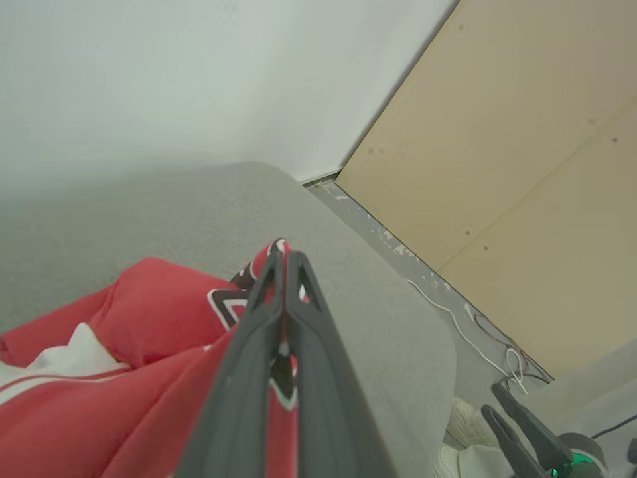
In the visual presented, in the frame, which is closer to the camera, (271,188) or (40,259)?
(40,259)

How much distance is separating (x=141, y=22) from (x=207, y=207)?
0.26 meters

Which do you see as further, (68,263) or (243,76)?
(243,76)

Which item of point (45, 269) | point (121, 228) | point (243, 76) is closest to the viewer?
point (45, 269)

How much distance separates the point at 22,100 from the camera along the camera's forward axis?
339mm

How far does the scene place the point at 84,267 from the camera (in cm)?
28.7

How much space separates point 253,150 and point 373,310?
52.7 centimetres

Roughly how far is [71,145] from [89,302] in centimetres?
29.9

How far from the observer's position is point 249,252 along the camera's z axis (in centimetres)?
43.2

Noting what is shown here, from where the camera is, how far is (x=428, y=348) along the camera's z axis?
52.1 cm

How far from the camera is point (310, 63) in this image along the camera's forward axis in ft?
2.50

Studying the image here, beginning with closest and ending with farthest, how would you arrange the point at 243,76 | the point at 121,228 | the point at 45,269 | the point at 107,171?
the point at 45,269 < the point at 121,228 < the point at 107,171 < the point at 243,76

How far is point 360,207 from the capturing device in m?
1.47

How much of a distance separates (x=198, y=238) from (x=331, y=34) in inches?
24.04

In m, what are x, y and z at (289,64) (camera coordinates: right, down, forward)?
(-0.063, -0.379, 0.708)

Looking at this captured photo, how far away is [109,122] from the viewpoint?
449 mm

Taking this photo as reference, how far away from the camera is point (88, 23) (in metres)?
0.35

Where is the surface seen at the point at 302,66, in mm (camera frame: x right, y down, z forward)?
(-37, -396, 749)

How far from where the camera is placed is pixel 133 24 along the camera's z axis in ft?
1.30

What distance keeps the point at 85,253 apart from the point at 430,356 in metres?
0.49

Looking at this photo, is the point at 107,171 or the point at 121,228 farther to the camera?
the point at 107,171

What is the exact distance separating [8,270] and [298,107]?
74.4 centimetres

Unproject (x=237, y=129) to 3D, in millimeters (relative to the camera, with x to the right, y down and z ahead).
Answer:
(-182, -246, 713)
